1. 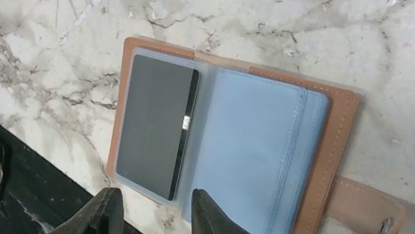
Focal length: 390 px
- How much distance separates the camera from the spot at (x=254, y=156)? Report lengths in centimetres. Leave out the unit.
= 21
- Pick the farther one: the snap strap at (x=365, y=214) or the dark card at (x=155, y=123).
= dark card
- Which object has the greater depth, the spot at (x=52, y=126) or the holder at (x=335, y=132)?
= spot at (x=52, y=126)
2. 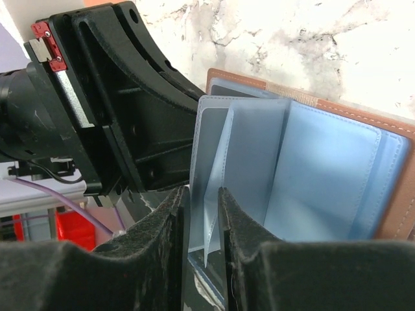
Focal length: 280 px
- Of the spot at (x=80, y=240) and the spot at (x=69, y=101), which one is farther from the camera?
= spot at (x=80, y=240)
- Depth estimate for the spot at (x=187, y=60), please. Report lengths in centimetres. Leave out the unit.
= 26
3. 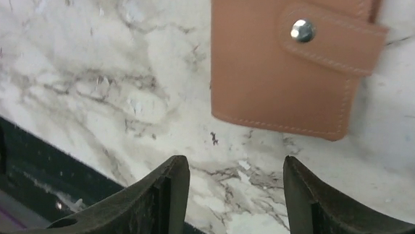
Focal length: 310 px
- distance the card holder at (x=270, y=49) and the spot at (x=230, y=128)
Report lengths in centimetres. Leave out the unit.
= 7
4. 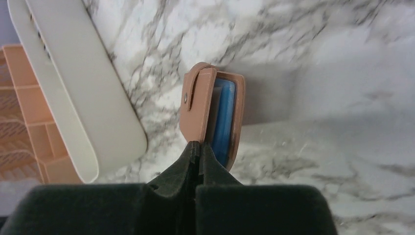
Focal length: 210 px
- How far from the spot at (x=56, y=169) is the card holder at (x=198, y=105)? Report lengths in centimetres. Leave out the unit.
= 45
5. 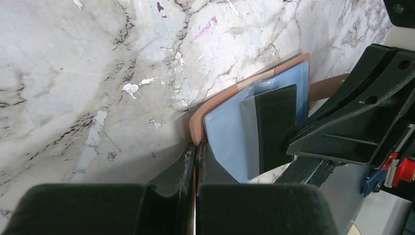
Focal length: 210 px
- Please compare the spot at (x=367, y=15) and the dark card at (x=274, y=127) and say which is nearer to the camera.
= dark card at (x=274, y=127)
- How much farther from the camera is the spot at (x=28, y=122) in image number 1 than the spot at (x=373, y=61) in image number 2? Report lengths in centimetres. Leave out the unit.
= 25
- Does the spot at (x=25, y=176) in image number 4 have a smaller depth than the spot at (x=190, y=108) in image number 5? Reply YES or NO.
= NO
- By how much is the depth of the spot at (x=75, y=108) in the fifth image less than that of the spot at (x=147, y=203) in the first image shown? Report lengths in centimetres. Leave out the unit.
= 18
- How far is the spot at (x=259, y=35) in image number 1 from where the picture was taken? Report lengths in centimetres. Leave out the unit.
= 22
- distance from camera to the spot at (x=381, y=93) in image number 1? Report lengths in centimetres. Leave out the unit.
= 18
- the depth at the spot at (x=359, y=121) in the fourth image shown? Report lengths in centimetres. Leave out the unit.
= 15
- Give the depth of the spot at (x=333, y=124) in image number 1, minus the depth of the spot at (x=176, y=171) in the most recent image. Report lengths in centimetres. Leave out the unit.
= 10
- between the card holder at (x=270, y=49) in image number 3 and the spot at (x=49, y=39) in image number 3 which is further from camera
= spot at (x=49, y=39) in image number 3
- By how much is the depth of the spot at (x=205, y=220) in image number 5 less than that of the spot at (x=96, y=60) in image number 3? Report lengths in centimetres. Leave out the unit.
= 21
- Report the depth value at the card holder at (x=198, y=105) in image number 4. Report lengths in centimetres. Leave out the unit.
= 16
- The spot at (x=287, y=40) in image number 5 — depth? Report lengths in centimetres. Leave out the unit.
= 20
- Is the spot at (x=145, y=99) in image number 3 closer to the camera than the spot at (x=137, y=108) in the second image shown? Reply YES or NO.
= NO
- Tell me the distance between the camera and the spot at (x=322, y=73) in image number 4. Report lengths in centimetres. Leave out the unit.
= 15
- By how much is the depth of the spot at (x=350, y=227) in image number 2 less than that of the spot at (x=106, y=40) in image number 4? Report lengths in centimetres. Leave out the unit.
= 21
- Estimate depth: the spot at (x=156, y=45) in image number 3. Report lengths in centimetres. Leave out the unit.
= 20
